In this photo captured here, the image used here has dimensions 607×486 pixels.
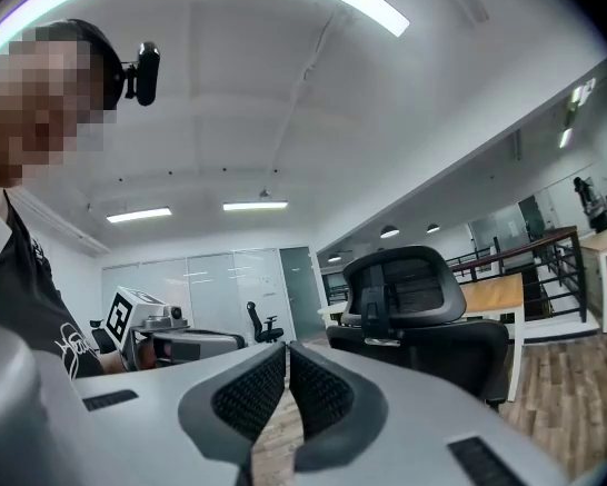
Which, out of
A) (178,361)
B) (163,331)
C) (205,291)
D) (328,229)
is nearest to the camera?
(178,361)

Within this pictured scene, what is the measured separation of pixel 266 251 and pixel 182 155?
9.077ft

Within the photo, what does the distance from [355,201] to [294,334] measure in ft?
10.805

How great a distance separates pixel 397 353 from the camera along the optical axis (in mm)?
318

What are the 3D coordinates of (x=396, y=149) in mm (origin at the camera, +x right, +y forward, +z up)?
(1481, 2365, 1495)

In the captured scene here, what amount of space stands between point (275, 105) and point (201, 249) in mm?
3261

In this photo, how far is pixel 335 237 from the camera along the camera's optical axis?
13.060ft

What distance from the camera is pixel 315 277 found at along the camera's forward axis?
4.431 m

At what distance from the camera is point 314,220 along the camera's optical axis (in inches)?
195.63

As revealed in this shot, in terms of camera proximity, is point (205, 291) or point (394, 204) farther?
point (205, 291)

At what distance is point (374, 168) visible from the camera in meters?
2.828

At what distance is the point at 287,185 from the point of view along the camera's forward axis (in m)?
3.873

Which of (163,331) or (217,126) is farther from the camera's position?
(217,126)

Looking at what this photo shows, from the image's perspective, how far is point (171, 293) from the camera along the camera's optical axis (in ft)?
9.644

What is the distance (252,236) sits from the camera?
162.31 inches

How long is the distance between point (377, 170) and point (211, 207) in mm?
3793

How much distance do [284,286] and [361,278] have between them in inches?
147.43

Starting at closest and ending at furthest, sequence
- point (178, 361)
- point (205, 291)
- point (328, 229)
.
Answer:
point (178, 361), point (205, 291), point (328, 229)

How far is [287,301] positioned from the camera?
12.801ft

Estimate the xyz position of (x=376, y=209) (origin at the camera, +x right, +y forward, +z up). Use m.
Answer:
(1.268, 2.828, 0.590)

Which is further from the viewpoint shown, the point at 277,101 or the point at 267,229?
the point at 267,229

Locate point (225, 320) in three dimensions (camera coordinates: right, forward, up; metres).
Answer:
(-1.703, 3.203, -1.691)

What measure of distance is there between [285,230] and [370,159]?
2.673m
